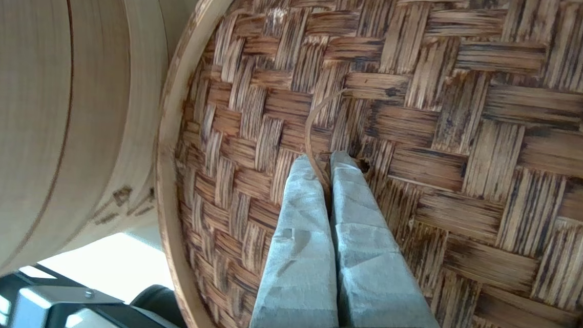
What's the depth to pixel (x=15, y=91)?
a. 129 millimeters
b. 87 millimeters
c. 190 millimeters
a
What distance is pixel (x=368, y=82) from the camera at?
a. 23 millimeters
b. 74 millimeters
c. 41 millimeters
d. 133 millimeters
d
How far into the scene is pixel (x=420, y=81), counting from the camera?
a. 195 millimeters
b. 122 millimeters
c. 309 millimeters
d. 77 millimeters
b
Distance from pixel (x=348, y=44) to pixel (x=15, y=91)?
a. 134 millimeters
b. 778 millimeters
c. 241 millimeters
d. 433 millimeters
a
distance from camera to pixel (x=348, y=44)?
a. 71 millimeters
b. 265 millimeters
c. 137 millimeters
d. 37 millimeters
c
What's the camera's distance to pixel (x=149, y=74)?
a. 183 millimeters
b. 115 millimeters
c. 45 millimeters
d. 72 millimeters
a
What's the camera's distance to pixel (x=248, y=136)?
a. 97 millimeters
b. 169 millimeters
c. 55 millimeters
b
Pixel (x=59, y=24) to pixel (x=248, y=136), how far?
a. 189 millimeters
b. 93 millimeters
b
